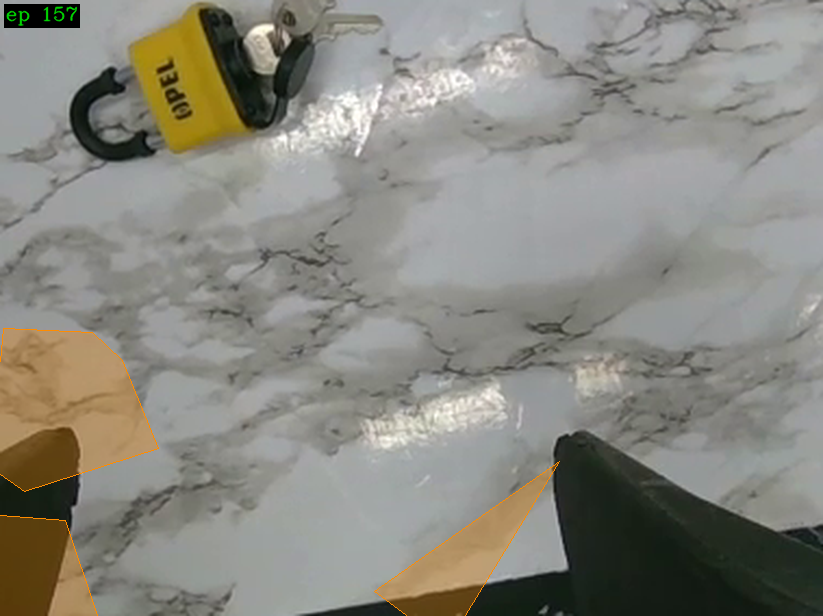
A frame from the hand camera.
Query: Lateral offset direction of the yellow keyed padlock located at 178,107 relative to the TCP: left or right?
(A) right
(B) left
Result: B
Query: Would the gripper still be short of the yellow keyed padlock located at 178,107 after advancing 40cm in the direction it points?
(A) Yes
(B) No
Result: B
